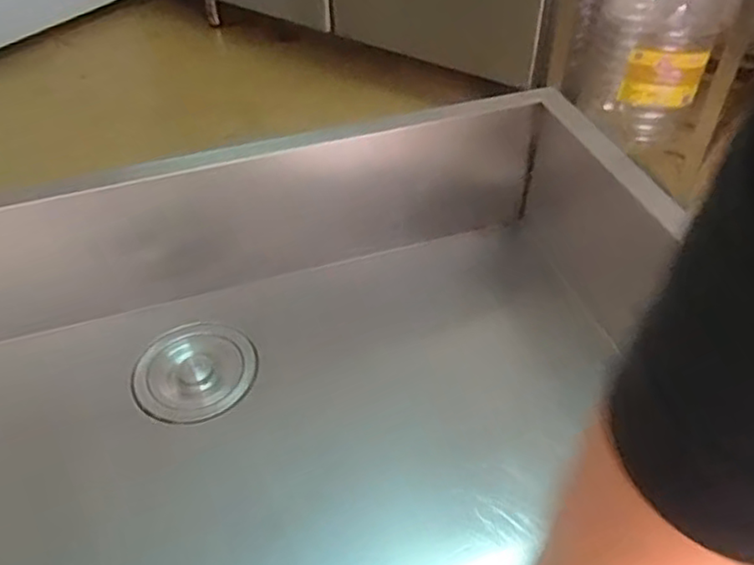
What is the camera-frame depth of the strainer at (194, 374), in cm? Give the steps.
Opposite edges: (132, 372), (257, 371)
Physical span across the view ≈ 11.3 cm
Span in the image = √((257 - 132)² + (372 - 371)²) = 125 px
Focal length ≈ 660 px
Distance from the camera = focal length · physical span / span in the image = 660 · 11.3 / 125 = 59.7 cm
